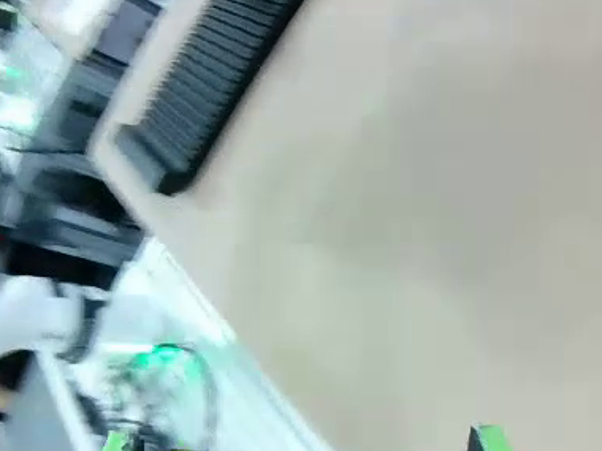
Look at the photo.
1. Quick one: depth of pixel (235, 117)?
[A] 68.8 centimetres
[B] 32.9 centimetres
[A]
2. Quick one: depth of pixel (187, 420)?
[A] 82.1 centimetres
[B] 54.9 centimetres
[A]
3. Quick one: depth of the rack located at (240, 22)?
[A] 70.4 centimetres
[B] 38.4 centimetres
[A]
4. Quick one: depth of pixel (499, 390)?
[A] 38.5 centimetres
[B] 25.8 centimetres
[A]
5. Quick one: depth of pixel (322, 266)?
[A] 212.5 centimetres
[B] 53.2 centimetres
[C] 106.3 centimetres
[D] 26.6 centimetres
[B]
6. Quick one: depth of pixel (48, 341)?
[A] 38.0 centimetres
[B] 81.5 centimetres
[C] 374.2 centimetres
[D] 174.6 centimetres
[B]
